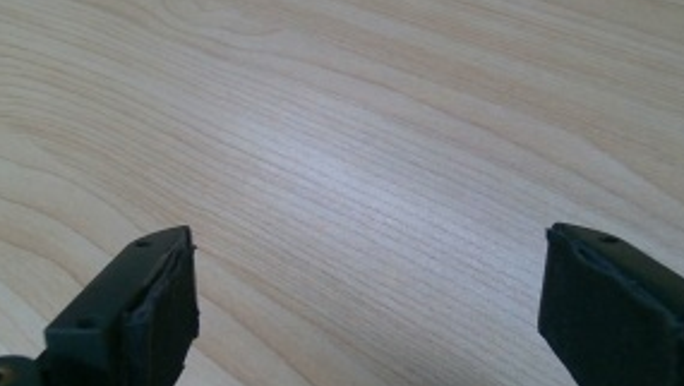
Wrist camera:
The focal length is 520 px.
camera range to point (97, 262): 7.1 inches
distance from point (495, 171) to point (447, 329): 2.2 inches
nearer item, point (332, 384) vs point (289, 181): Point (332, 384)
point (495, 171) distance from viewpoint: 6.7 inches
